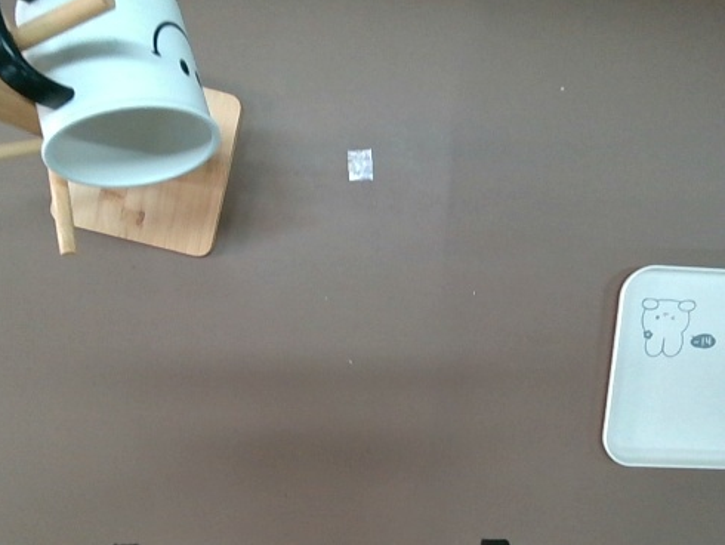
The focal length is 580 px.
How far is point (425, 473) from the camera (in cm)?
62.5
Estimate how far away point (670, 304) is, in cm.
60.5
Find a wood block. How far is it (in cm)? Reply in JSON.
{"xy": [173, 214], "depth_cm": 56.5}
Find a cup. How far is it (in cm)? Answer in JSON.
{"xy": [114, 83], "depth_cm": 27.9}
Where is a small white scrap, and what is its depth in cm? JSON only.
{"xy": [357, 157], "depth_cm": 57.0}
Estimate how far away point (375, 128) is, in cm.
56.7
